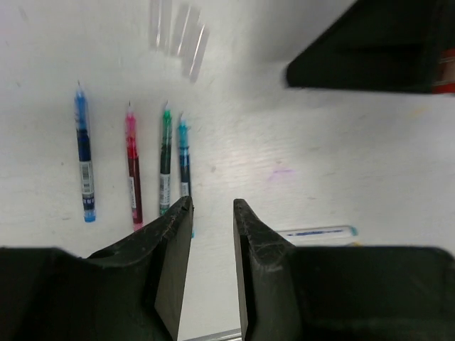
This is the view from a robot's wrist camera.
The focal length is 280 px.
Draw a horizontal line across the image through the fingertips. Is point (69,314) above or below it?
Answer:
below
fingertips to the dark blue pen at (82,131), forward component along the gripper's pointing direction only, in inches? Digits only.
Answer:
3.6
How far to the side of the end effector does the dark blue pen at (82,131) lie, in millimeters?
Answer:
left: 112
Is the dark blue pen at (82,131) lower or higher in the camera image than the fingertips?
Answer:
higher
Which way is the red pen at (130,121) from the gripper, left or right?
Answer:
left
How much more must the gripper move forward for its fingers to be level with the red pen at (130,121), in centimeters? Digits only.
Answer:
10.4
